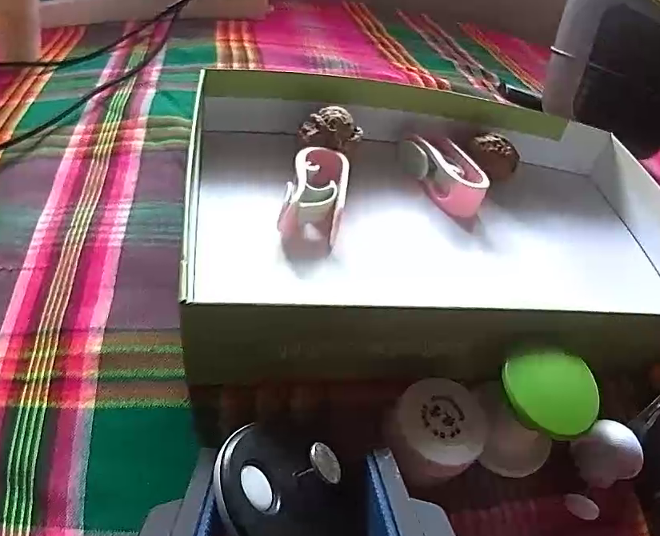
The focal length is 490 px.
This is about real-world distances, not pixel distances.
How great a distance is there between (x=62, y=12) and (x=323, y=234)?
1.124 ft

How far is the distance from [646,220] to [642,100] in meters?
0.12

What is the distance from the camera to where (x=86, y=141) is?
0.22 metres

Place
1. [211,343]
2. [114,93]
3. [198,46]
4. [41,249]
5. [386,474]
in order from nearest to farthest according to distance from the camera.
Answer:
[386,474], [211,343], [41,249], [114,93], [198,46]

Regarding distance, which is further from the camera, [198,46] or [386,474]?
[198,46]

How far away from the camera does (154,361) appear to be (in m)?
0.14

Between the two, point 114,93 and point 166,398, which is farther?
point 114,93

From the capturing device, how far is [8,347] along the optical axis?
132 millimetres

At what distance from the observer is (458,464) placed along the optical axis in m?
0.11

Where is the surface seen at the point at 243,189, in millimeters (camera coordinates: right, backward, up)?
(-36, -203, 33)

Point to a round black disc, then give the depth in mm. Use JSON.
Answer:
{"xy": [276, 514], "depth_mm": 93}

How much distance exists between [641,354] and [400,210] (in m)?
0.12

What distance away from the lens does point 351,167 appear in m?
0.23

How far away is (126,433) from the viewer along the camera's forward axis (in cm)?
12.1

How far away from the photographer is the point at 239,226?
185mm

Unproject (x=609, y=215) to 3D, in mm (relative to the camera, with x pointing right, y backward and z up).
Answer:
(164, -257, 36)

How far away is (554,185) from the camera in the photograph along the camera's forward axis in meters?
0.26

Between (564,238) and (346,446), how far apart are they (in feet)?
0.53
